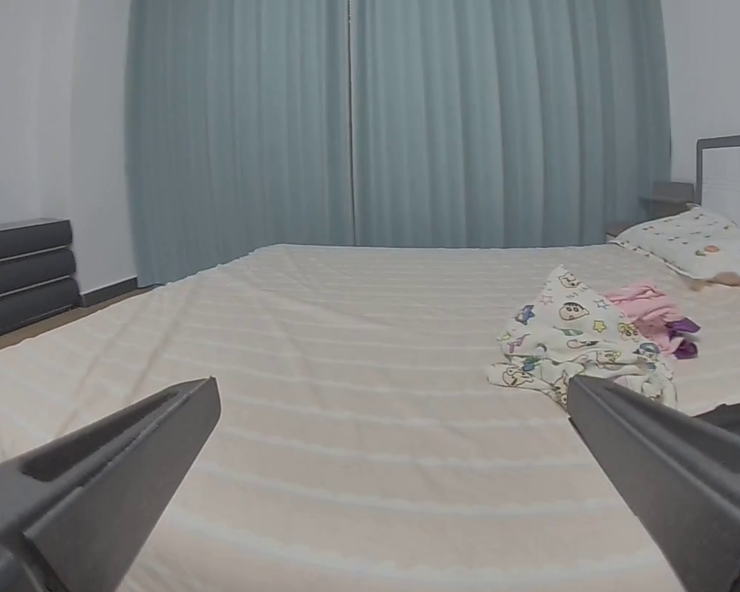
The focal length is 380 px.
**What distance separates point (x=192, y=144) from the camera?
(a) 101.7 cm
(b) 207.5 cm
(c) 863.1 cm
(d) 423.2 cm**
(b) 207.5 cm

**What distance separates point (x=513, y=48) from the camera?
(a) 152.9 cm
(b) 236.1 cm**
(a) 152.9 cm

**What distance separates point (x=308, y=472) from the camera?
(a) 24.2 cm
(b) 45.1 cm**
(b) 45.1 cm

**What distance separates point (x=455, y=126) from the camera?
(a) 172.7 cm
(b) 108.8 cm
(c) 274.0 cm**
(a) 172.7 cm

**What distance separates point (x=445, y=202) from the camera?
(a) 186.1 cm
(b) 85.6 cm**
(a) 186.1 cm

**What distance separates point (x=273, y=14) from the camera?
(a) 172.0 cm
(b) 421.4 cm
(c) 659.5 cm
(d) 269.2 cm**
(a) 172.0 cm

